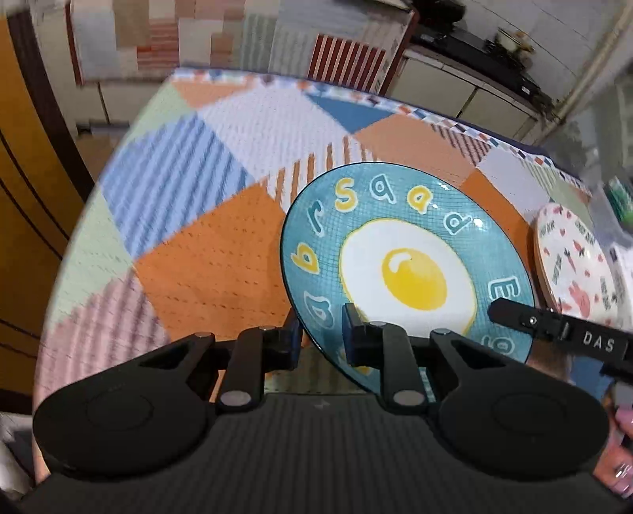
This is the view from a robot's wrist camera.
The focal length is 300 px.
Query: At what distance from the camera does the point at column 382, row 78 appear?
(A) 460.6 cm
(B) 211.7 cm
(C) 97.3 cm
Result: C
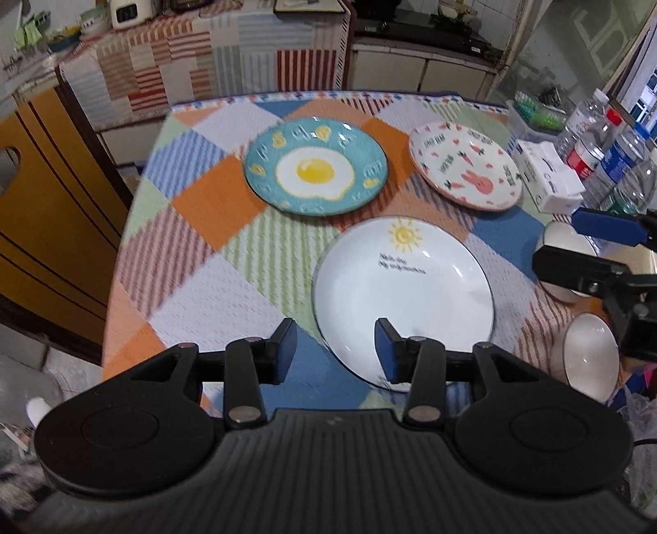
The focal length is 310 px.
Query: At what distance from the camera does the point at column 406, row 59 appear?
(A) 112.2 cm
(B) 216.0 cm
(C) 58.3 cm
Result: A
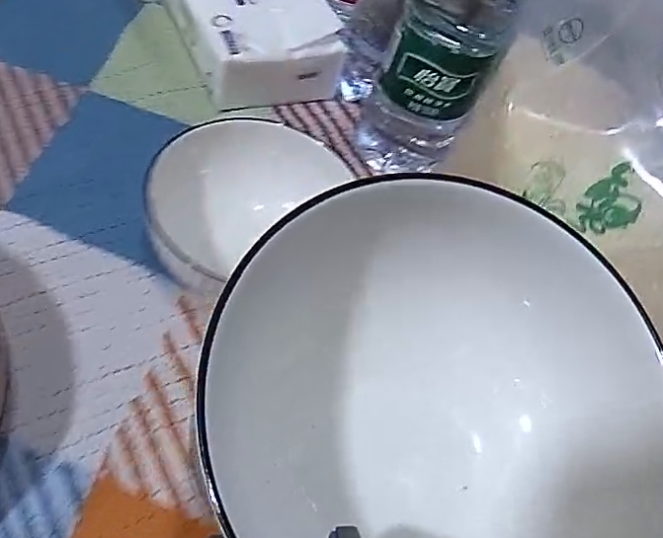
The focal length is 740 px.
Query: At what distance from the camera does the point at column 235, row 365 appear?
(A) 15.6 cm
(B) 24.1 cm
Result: A
